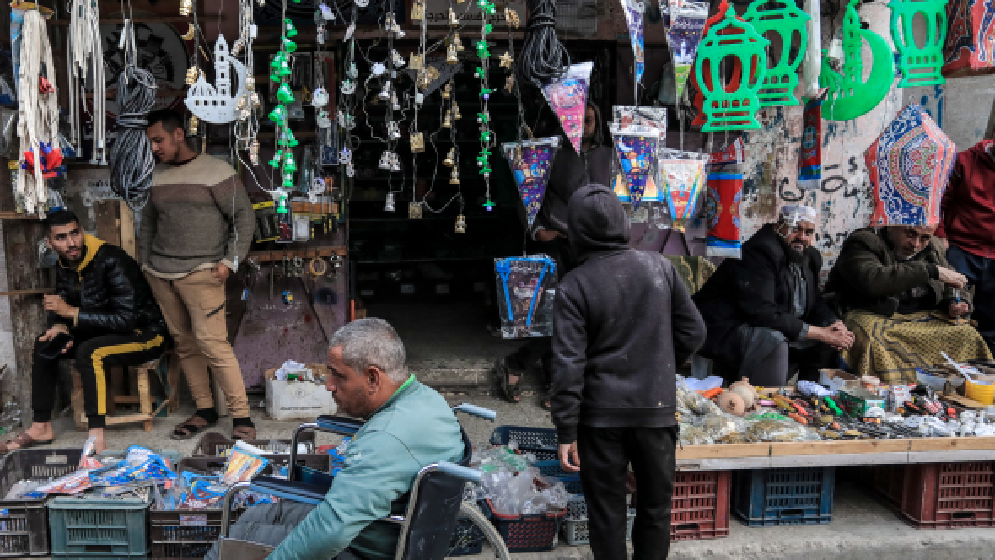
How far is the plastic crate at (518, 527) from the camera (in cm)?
322.7
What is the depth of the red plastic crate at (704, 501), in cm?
334.8
